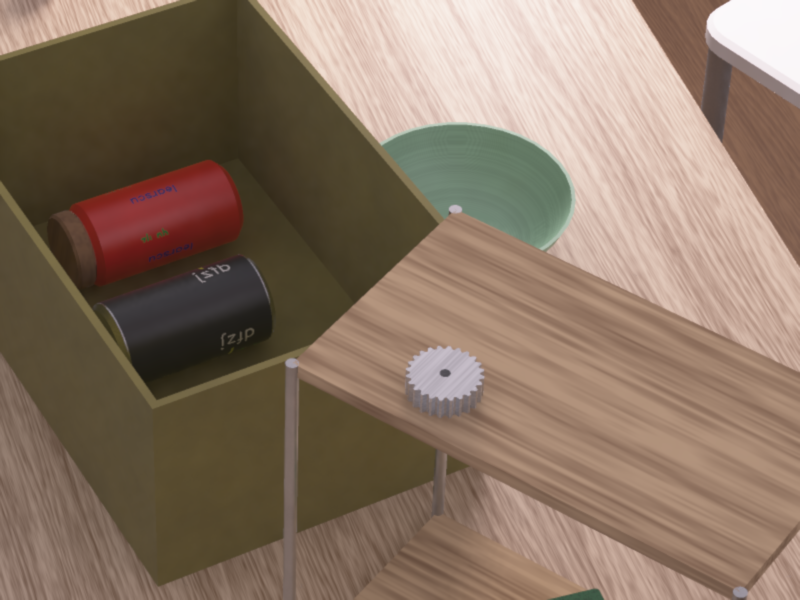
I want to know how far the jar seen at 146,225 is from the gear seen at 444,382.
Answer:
Straight line: 0.52 metres.
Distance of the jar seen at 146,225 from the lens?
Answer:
Roughly 2.28 metres.
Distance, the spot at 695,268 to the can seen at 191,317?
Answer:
0.40 metres
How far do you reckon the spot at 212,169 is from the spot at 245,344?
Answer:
Close to 0.15 metres.
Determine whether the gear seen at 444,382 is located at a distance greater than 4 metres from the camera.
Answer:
Nope.
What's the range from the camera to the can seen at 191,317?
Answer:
Its depth is about 2.21 metres.
